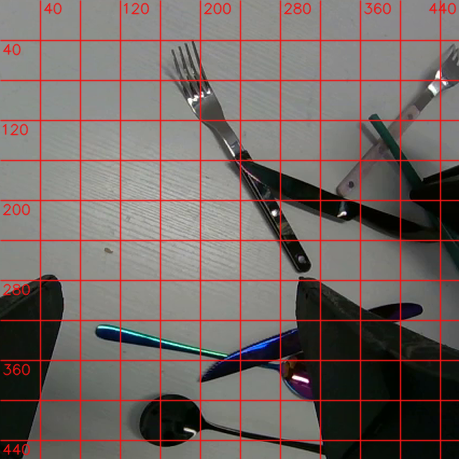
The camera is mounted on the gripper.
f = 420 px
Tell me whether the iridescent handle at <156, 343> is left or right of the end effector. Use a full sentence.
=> In the photo, the iridescent handle at <156, 343> is found to the left of the gripper.
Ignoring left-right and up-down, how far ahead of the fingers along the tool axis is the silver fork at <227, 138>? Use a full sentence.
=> Along the gripper's pointing direction, the silver fork at <227, 138> lies ahead of the fingertips by 211 mm.
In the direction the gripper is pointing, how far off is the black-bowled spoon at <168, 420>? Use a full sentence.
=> In the gripper's forward direction, the gap from the tips to the black-bowled spoon at <168, 420> measures 13 mm.
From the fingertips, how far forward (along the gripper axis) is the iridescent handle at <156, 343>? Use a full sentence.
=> The remaining forward travel before the fingers are even with the iridescent handle at <156, 343> is 66 mm.
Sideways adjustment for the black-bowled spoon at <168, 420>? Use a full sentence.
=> Measured sideways from the fingers, the position of the black-bowled spoon at <168, 420> is 13 mm left.
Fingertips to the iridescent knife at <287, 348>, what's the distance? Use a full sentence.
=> From the fingertips, the distance to the iridescent knife at <287, 348> comes to 234 mm.
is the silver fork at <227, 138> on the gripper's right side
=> Yes.
